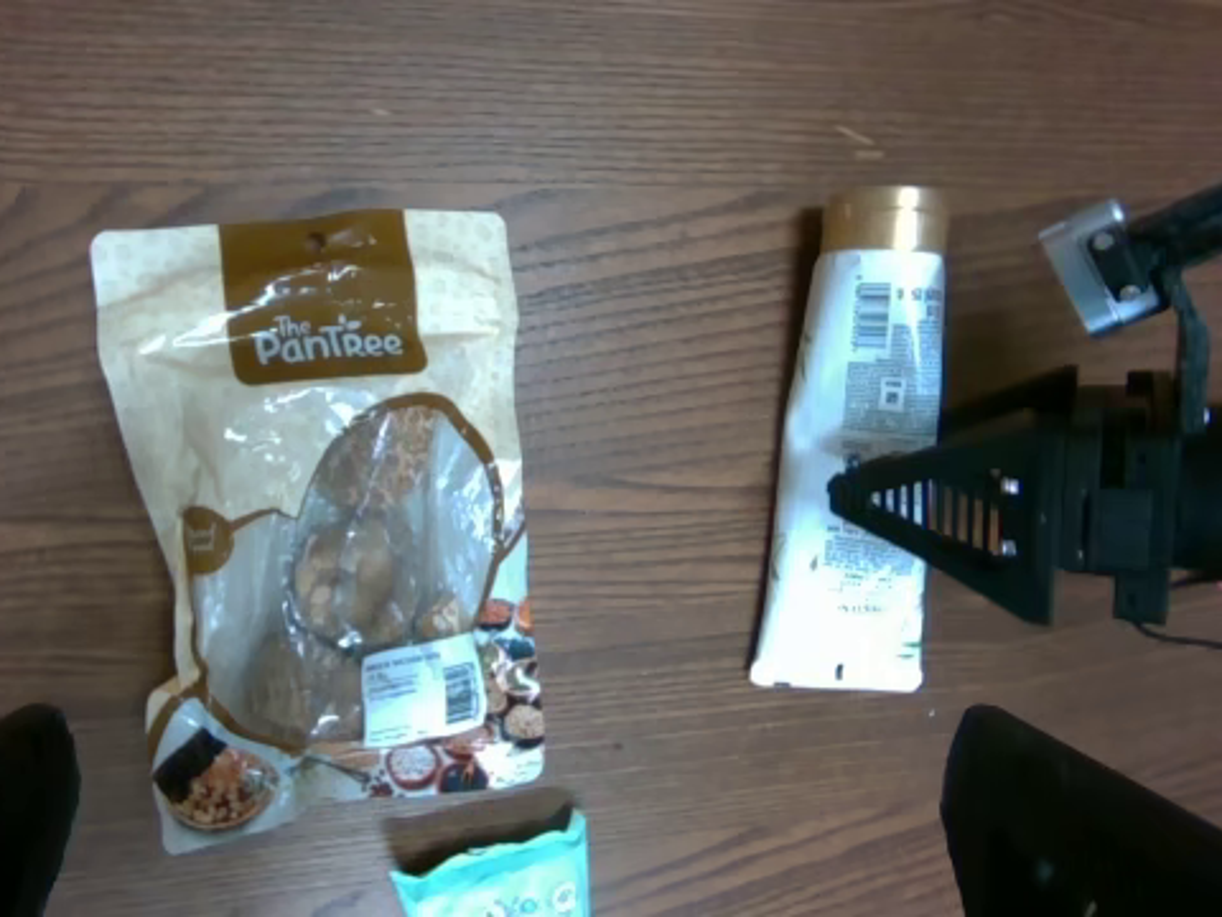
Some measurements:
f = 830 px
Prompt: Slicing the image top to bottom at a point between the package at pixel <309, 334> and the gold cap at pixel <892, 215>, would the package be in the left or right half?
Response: left

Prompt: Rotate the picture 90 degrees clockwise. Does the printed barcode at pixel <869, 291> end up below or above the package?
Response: below

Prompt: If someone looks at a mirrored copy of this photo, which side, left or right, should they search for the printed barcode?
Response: left

